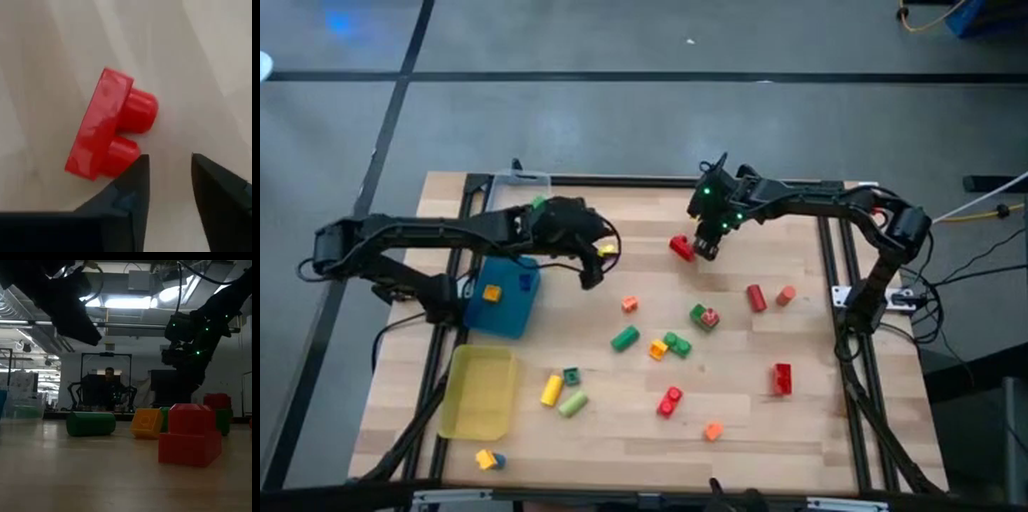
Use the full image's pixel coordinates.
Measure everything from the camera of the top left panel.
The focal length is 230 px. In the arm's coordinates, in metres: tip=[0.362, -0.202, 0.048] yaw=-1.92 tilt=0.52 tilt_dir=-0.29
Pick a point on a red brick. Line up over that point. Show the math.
Red brick: pixel (108, 124)
Spot straight below the gripper: (161, 164)
Offset right in the image ≈ -0.031 m
Offset up in the image ≈ 0.022 m
Image right, in the arm's axes = (cos(yaw), sin(yaw)) = (cos(-1.92), sin(-1.92)) = (-0.342, -0.940)
Image up, in the arm's axes = (-sin(yaw), cos(yaw)) = (0.940, -0.342)
Move = offset right × image right + offset up × image up = -0.031 × (-0.342, -0.940) + 0.022 × (0.940, -0.342) = (0.031, 0.022) m
Target = tip + move = (0.362, -0.202) + (0.031, 0.022) = (0.393, -0.180) m
Length of the move = √(0.031² + 0.022²) = 0.038 m
Lined up already (within 0.02 m)? 0.038 ≥ 0.02, so no
